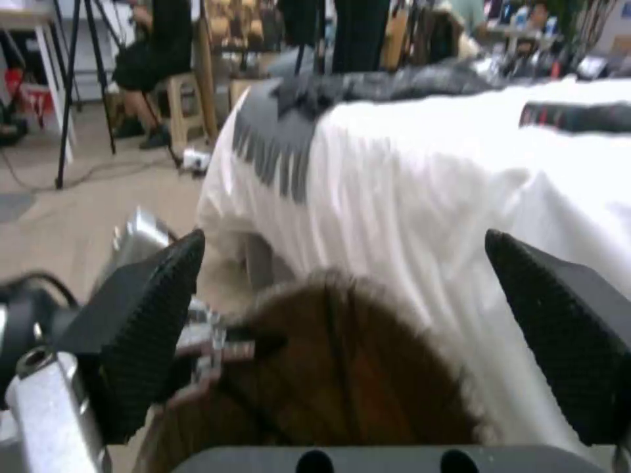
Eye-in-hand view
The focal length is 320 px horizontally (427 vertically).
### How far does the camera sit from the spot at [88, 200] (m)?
About 1.801 meters

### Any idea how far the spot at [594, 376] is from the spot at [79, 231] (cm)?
About 189.3 centimeters

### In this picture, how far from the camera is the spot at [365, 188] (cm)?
About 47.2 centimeters

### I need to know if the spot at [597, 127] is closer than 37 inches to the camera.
Yep

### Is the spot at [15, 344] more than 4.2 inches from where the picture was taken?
Yep

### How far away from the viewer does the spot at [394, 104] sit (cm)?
About 54.8 centimeters

